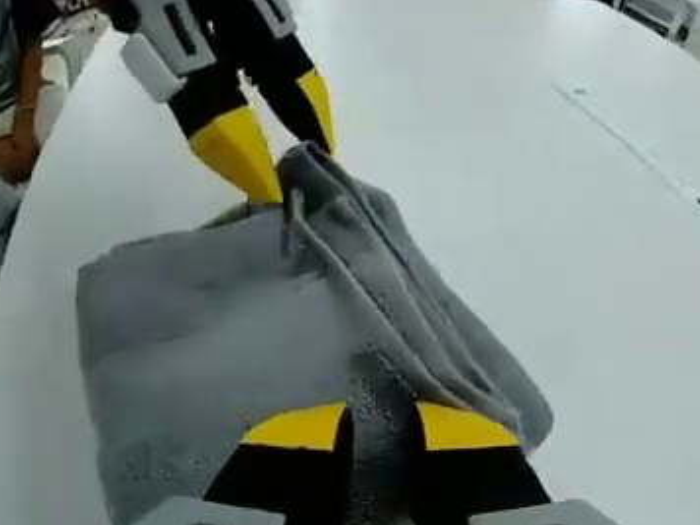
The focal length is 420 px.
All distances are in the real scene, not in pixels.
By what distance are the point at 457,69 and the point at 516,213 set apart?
0.783 feet

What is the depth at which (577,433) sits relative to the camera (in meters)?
0.18

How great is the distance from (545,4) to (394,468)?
936 millimetres

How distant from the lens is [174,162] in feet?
1.01

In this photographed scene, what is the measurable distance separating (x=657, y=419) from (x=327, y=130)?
0.25 m

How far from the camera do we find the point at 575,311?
22.3 centimetres

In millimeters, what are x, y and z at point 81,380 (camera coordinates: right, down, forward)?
(-148, 69, 190)

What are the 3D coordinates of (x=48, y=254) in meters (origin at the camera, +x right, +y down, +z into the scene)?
(-0.219, 0.000, 0.245)

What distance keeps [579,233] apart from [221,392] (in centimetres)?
25.4

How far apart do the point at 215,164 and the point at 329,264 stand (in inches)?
2.61

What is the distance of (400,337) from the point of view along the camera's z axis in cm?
13.0

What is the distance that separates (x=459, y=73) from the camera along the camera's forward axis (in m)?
0.42

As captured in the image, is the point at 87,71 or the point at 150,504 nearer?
the point at 150,504

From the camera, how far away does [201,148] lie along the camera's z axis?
0.525 ft

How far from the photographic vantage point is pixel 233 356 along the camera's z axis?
0.13 m

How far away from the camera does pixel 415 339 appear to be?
0.13 metres

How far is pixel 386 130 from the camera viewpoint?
1.109ft

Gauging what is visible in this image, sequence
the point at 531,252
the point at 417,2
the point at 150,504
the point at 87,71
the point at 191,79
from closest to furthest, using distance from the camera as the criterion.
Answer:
the point at 150,504
the point at 191,79
the point at 531,252
the point at 87,71
the point at 417,2

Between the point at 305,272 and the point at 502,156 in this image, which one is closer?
the point at 305,272

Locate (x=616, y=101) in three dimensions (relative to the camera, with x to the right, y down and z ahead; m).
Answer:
(0.327, -0.191, 0.408)

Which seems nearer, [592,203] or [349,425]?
[349,425]

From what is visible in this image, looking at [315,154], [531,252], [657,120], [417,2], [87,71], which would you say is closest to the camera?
[315,154]

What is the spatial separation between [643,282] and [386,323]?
0.21m
